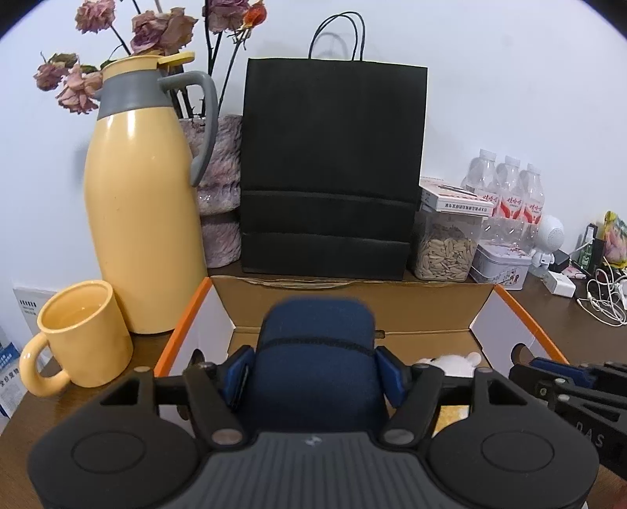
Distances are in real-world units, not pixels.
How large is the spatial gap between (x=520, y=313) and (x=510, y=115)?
1.394ft

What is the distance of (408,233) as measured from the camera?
414 millimetres

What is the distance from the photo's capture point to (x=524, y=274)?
42.5 centimetres

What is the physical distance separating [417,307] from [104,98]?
42.0 cm

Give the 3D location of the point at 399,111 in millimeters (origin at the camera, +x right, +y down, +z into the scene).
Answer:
(115, -230, 330)

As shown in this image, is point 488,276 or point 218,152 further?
point 488,276

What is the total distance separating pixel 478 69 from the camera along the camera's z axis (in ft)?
1.200

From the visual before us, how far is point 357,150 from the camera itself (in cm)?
36.6

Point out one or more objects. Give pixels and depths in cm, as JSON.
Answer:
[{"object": "yellow thermos jug", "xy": [140, 219], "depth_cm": 25.0}, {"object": "navy blue pouch", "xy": [314, 352], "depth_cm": 12.5}, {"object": "black paper bag", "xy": [333, 168], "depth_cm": 38.1}, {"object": "open cardboard box", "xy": [424, 308], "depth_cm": 31.2}]

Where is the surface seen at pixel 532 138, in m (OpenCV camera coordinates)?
(0.452, -0.300, 0.418)

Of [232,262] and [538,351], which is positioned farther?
[232,262]

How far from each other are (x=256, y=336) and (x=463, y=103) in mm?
522

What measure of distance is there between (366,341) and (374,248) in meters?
0.308

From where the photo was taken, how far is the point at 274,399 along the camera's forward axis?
10.9 centimetres

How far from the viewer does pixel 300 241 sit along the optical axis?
1.410ft

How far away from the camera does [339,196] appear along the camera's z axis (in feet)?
1.308

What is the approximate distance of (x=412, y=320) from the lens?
0.321 metres

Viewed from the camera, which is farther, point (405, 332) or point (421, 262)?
point (421, 262)
